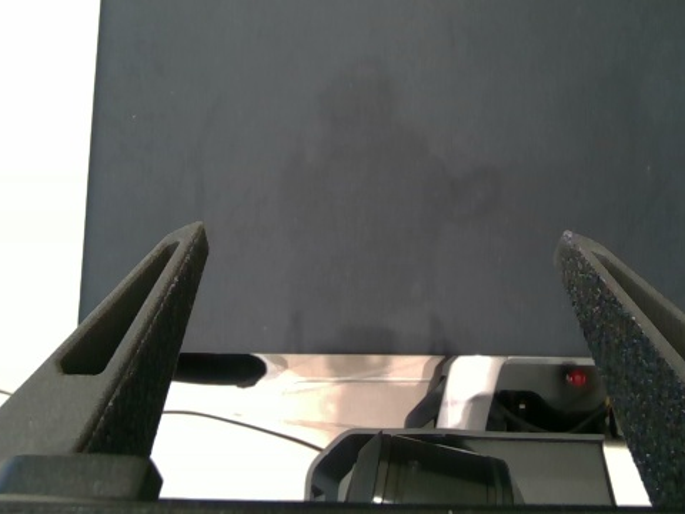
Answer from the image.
What's the z-distance of the point at (493,276) from the camera?
a) 353 mm b) 182 mm c) 684 mm
-> a
Is the point at (448,469) in front of the point at (336,76), as seen from the camera?
a) Yes b) No
-> a
Guess how far the point at (533,479) is from the lens.
a) 200 mm b) 616 mm c) 351 mm
-> c
Guess how far the point at (381,467) is from the lens.
a) 155 mm b) 305 mm c) 217 mm
-> c
